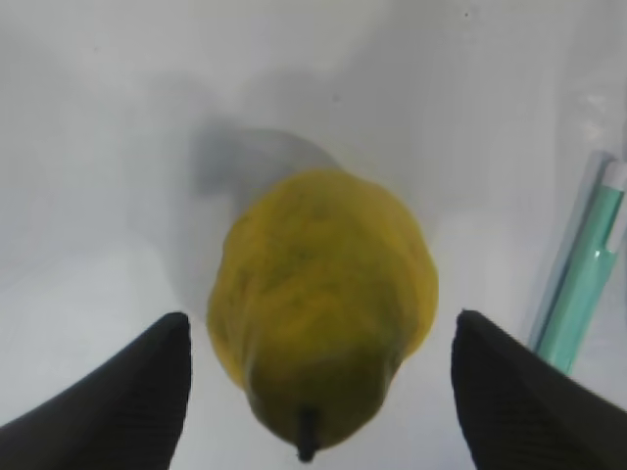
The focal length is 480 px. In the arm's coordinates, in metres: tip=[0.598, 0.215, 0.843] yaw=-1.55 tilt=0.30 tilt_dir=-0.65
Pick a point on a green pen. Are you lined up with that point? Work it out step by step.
Green pen: pixel (600, 240)
Where the gripper would land: (324, 361)
Gap right in the image ≈ 0.126 m
Gap up in the image ≈ 0.017 m
Image right, in the arm's axes = (cos(yaw), sin(yaw)) = (cos(-1.55), sin(-1.55)) = (0.021, -1.000)
Image up, in the arm's axes = (-sin(yaw), cos(yaw)) = (1.000, 0.021)
Move = gap right × image right + gap up × image up = 0.126 × (0.021, -1.000) + 0.017 × (1.000, 0.021) = (0.020, -0.126) m
New position = tip + move = (0.598, 0.215) + (0.020, -0.126) = (0.618, 0.089) m
Distance to move = √(0.020² + (-0.126)²) = 0.128 m
Lined up (within 0.02 m)? 0.128 ≥ 0.02, so no
